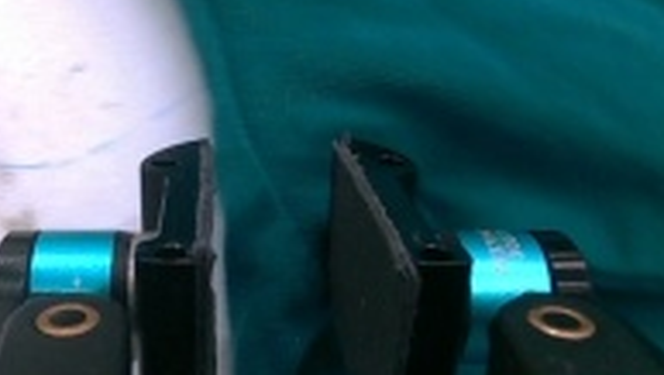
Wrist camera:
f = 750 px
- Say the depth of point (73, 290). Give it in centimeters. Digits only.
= 8.0
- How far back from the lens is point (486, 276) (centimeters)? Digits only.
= 8.4
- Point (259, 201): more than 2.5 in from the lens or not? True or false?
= True
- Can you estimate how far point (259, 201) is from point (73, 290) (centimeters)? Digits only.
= 3.7
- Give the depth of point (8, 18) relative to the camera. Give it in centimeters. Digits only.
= 14.3
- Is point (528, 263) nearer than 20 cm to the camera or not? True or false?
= True
